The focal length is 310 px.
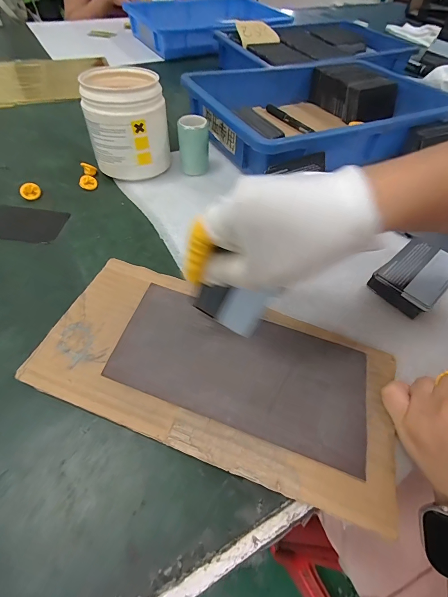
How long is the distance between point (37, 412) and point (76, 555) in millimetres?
94

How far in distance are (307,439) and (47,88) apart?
694 millimetres

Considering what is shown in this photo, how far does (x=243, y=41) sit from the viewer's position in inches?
24.47

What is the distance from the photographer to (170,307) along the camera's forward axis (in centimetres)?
27.9

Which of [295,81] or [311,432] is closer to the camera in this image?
[311,432]

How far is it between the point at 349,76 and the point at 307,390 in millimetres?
543

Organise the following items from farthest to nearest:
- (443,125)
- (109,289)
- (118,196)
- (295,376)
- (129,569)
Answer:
(443,125)
(118,196)
(109,289)
(295,376)
(129,569)

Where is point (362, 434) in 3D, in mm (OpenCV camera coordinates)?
(98, 96, 217)

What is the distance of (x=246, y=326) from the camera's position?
0.270m

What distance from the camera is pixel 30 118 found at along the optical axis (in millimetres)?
492

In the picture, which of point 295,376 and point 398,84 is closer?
point 295,376

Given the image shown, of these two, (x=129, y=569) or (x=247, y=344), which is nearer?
(x=129, y=569)

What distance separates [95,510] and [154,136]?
37.3 cm

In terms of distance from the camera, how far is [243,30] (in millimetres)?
618

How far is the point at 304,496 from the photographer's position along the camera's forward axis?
194 millimetres

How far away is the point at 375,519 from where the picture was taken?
0.189m

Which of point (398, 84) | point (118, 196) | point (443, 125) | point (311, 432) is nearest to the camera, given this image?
point (311, 432)

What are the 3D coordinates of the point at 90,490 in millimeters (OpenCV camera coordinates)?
(-84, 121, 194)

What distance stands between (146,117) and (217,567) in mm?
411

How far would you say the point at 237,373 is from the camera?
24.2 centimetres

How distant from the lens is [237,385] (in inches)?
9.29

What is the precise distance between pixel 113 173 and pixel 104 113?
2.82 inches

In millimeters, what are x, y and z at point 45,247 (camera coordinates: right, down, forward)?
(-185, -53, 320)
